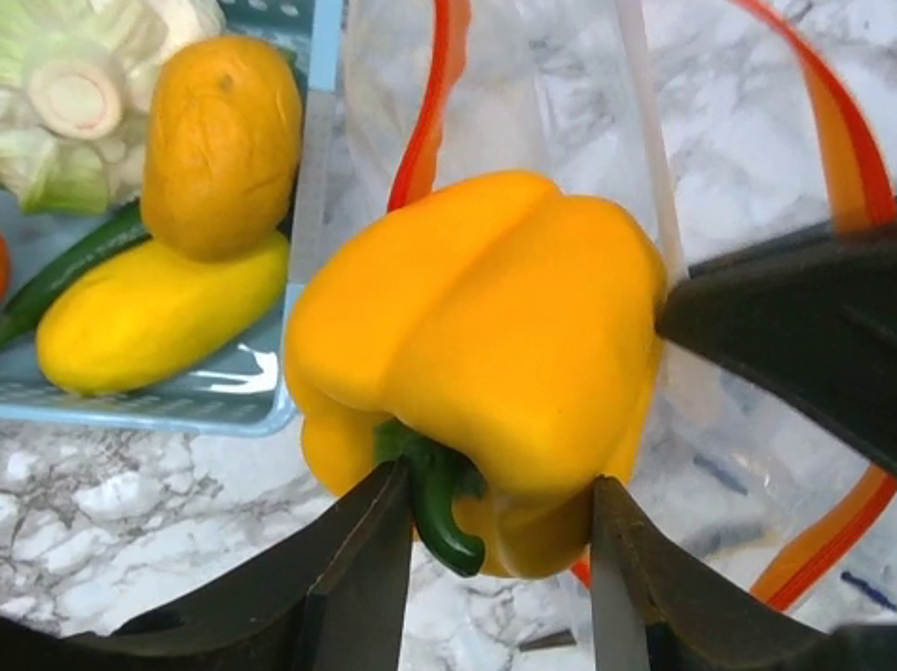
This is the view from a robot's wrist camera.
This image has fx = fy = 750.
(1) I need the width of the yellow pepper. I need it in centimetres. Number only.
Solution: 6.9
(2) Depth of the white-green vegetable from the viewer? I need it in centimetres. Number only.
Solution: 27.6
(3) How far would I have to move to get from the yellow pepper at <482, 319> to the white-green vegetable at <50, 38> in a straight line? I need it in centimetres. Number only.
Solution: 25.8
